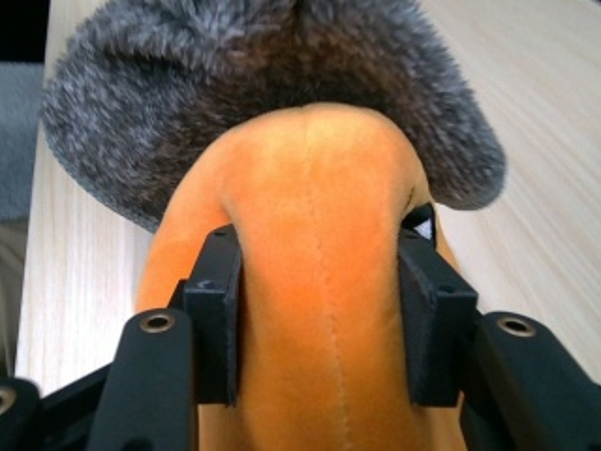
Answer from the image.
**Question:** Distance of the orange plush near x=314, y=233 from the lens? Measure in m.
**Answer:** 0.085 m.

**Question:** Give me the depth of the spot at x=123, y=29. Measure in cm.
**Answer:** 11.9 cm.

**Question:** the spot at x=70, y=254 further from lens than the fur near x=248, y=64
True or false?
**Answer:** True.

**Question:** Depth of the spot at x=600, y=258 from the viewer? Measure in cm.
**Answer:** 25.6 cm.

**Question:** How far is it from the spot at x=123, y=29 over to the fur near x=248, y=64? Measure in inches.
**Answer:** 1.6 in.

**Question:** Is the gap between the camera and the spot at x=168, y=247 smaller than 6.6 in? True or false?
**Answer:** True.

